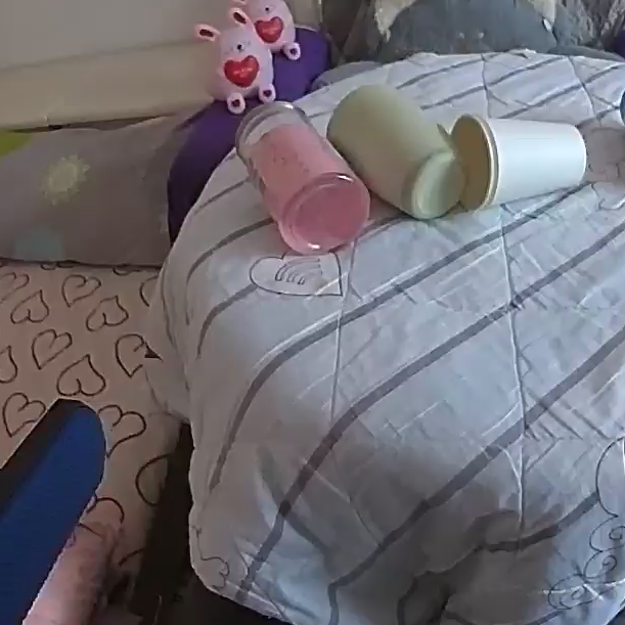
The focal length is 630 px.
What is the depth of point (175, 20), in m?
1.612
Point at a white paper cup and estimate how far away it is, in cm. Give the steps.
Pixel: (507, 157)
Edge pixels: (516, 120), (526, 198)
Span in the image = √((526 − 516)² + (198 − 120)²) = 79 px
Physical span ≈ 5.9 cm
Distance from the camera = focal length × physical span / span in the image = 630 × 5.9 / 79 = 47.1 cm
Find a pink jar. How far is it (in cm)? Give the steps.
Pixel: (314, 198)
Edge pixels: (261, 196), (339, 155)
Span in the image = √((339 − 261)² + (196 − 155)²) = 88 px
Physical span ≈ 6.3 cm
Distance from the camera = focal length × physical span / span in the image = 630 × 6.3 / 88 = 45.1 cm
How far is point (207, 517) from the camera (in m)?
0.402
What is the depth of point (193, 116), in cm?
125.8
